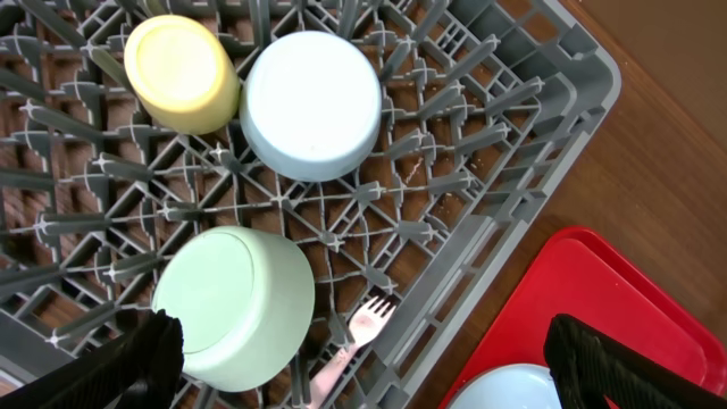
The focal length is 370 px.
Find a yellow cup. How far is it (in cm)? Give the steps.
Position in the image: (177, 64)
Opposite edges: (137, 96), (225, 52)
Apparent span = √((225 − 137)² + (96 − 52)²) = 98 px
Actual span ≈ 5.8 cm
Depth = focal length × actual span ÷ apparent span = 370 × 5.8 ÷ 98 = 21.9 cm
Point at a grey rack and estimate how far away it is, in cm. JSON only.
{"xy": [501, 78], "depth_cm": 38.9}
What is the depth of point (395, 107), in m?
0.37
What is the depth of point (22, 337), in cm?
28.9
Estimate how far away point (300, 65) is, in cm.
26.7
